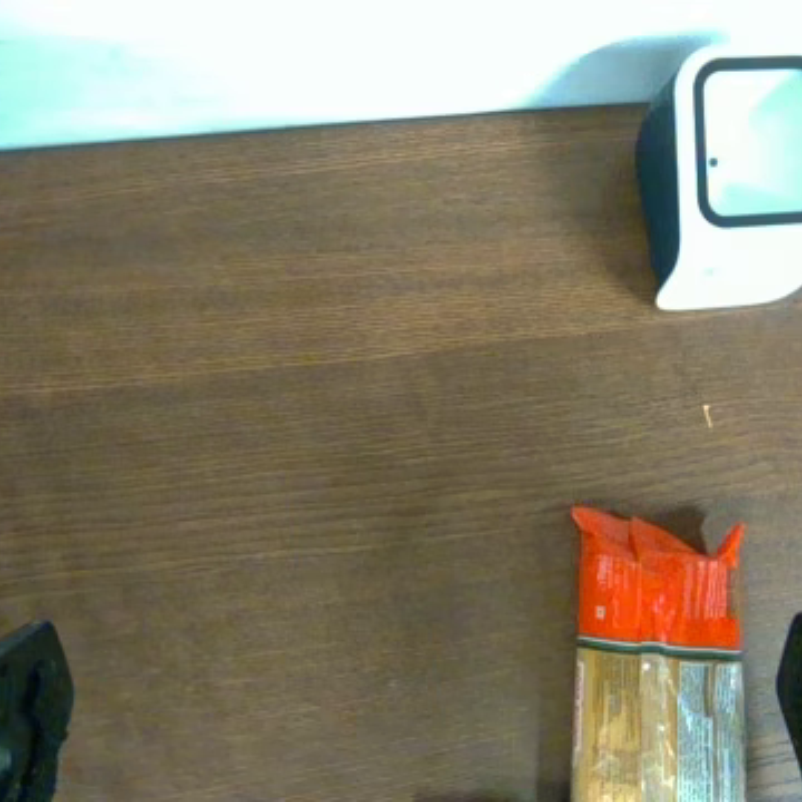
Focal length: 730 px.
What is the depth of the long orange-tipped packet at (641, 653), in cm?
36.5
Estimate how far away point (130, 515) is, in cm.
38.0
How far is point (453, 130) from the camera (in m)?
0.45
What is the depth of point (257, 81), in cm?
40.4
